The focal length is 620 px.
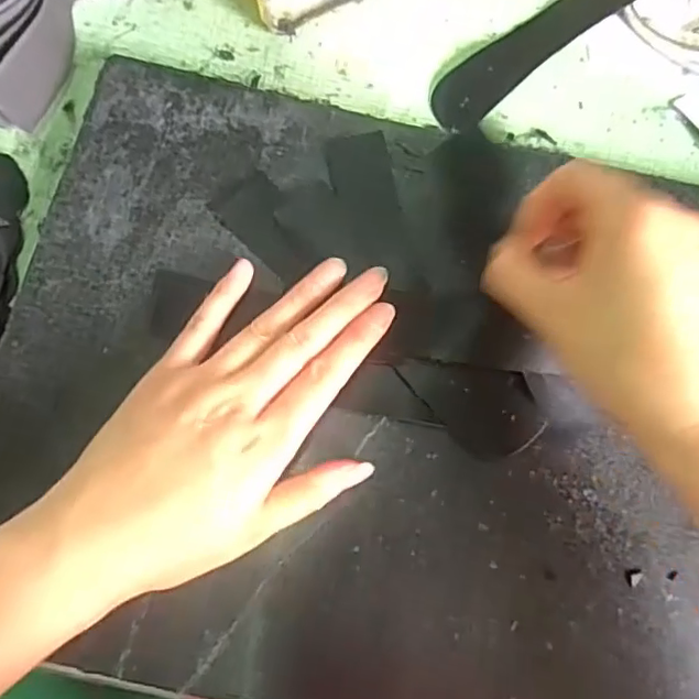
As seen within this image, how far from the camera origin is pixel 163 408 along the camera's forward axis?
278mm

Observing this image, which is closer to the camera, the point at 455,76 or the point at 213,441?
the point at 213,441

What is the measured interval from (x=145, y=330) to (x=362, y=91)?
0.629 feet

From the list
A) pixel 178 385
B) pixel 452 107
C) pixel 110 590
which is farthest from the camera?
pixel 452 107

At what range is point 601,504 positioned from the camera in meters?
0.301

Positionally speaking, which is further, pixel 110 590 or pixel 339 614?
pixel 339 614

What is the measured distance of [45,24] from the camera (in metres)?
0.343

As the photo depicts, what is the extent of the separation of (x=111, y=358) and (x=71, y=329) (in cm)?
2.5

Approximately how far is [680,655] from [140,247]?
327 mm

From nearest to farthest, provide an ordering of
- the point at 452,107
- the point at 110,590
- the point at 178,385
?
the point at 110,590
the point at 178,385
the point at 452,107

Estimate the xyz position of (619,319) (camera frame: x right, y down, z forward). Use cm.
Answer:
(10.0, -1.1, 22.5)

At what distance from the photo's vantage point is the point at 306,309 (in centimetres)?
30.2

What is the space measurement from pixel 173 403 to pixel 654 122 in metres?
0.324

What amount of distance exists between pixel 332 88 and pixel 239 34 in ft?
0.221

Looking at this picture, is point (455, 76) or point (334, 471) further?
point (455, 76)

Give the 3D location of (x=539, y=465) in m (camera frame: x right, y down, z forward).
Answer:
(0.094, 0.057, 0.304)

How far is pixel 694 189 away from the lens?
0.329 m

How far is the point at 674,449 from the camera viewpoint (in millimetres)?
212

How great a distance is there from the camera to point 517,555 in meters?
0.298

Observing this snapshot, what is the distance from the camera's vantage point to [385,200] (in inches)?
12.90

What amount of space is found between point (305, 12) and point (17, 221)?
0.679ft

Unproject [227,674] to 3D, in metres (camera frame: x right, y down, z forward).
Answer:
(-0.054, 0.144, 0.290)

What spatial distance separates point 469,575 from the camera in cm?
29.6
